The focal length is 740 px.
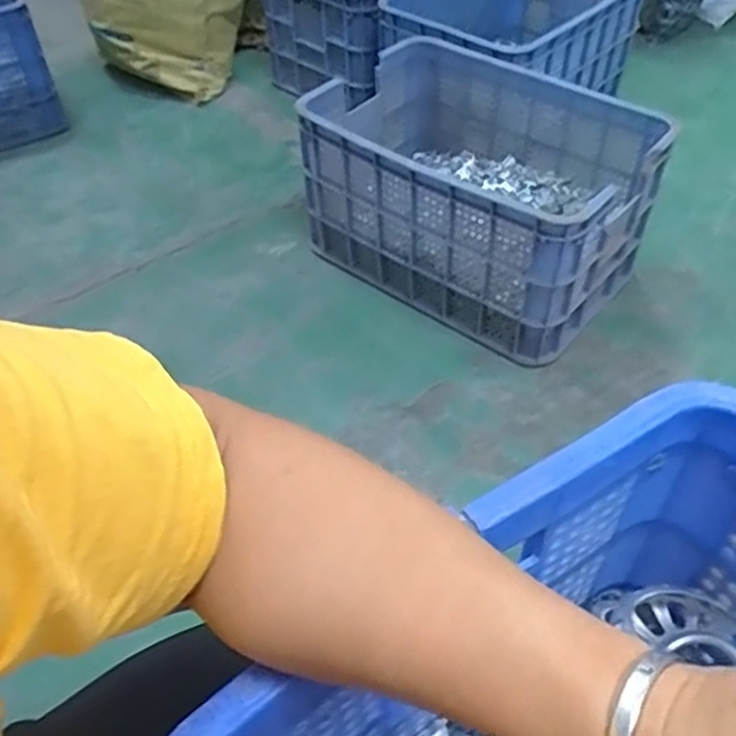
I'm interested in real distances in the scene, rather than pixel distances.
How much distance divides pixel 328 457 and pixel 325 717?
13.5 cm

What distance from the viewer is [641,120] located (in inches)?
45.27

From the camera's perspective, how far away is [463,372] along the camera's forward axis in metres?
1.187

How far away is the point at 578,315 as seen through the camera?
1211 mm

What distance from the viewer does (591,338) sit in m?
1.201

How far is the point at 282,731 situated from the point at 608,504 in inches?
8.23

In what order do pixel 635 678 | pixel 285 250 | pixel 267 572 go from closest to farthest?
pixel 635 678
pixel 267 572
pixel 285 250

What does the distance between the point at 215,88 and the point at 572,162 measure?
1.126 m

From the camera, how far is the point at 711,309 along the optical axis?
1.297 m

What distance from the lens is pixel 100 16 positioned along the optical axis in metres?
2.307

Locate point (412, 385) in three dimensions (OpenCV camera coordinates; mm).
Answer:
(70, 28, 1168)

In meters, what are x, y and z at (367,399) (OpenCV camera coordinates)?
(-0.001, 0.050, 1.161)

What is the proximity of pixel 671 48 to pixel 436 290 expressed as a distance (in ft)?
3.805

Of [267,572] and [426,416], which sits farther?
[426,416]

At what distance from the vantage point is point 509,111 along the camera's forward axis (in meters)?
1.317

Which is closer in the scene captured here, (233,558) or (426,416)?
(233,558)

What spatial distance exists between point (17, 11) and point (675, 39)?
178.1 centimetres

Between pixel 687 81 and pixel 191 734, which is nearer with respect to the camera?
pixel 191 734

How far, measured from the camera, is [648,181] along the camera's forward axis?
43.68 inches

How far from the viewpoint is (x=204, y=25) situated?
194.4 cm

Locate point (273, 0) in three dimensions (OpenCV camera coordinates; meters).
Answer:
(-0.217, -0.843, 1.692)

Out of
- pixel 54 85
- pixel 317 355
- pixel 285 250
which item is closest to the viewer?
pixel 317 355

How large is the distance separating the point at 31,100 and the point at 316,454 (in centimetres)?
219.1
